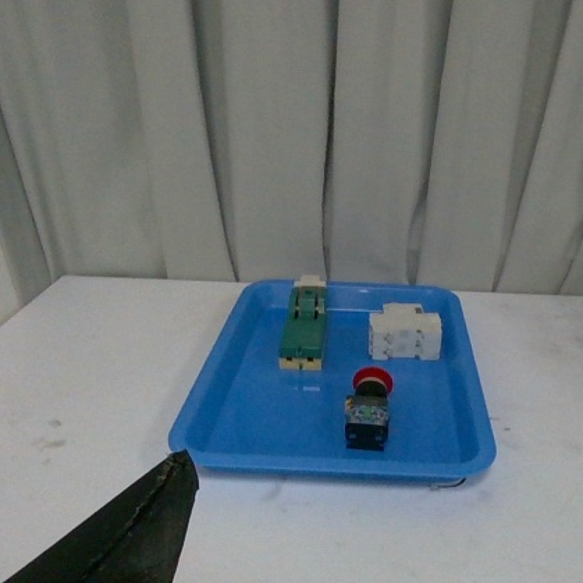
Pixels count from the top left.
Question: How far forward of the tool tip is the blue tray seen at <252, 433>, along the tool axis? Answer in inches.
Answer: Looks like 12.3 in.

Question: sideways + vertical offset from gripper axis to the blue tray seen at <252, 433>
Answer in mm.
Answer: You'd move 106 mm to the left and 251 mm down.

